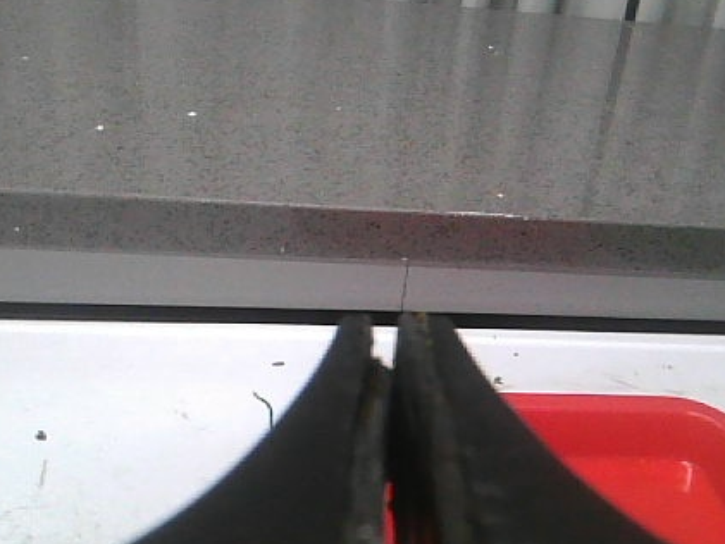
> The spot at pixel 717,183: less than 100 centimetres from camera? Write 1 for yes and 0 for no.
1
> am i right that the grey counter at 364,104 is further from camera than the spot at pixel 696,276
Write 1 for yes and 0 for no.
1
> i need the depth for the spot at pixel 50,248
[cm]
57.0
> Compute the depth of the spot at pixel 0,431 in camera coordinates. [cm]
50.0
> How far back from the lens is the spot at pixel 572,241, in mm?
590
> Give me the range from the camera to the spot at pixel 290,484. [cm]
7.9
